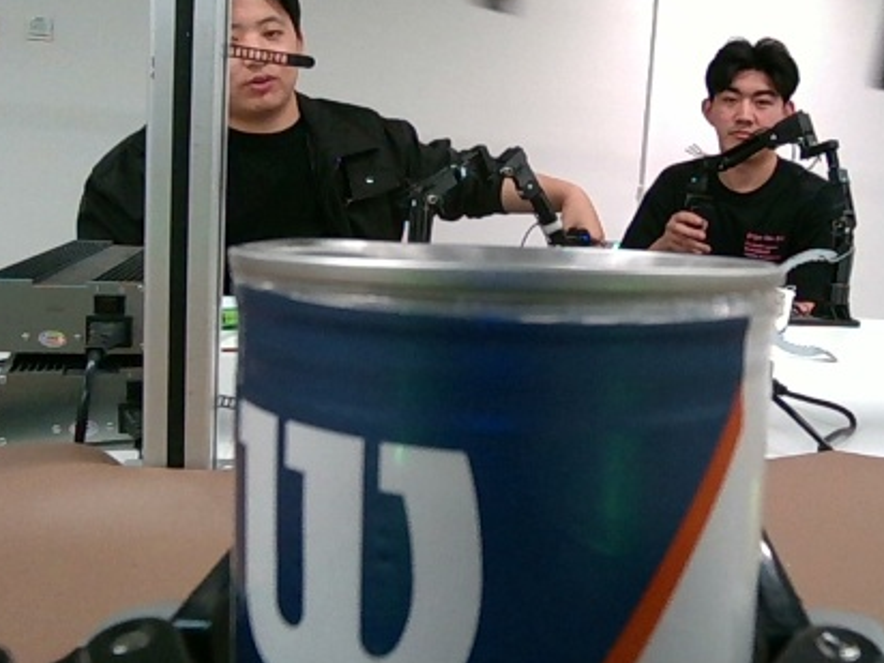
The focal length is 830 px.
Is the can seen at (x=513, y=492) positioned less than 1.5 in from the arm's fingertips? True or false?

false

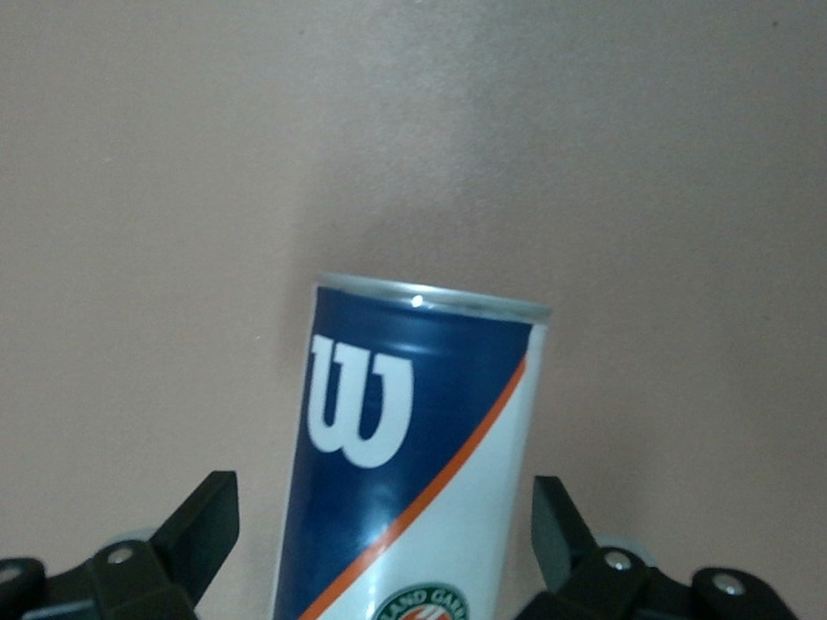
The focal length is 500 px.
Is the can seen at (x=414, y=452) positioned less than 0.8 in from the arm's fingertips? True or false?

false

